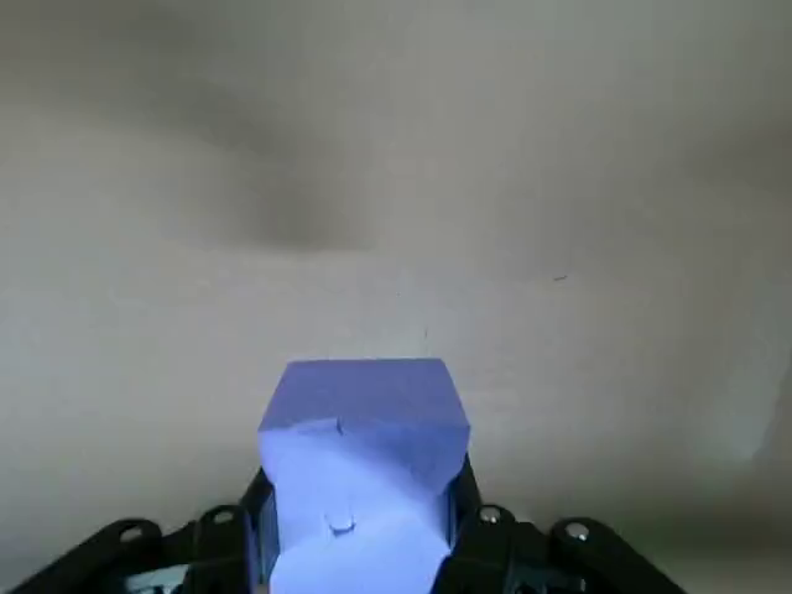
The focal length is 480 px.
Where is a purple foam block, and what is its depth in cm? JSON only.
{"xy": [364, 438], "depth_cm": 12.8}
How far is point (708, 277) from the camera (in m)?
0.36
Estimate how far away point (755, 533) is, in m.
0.44
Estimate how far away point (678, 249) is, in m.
0.35
